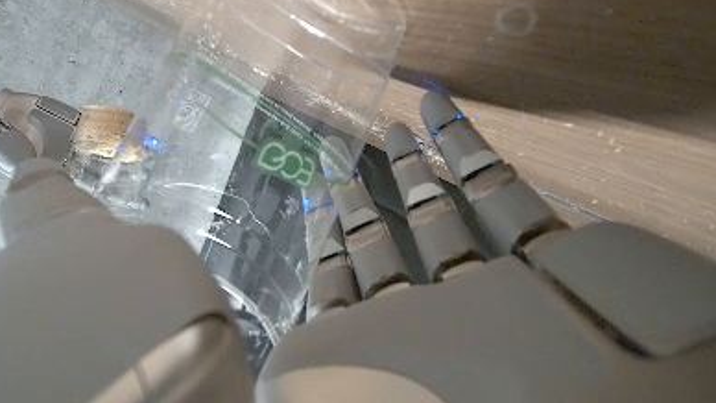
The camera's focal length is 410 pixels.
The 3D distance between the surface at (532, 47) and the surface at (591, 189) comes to 146 millimetres.
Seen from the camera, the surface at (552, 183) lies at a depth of 267 millimetres.
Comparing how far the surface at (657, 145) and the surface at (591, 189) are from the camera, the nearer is the surface at (657, 145).
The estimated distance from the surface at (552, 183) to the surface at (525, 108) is 126 millimetres.
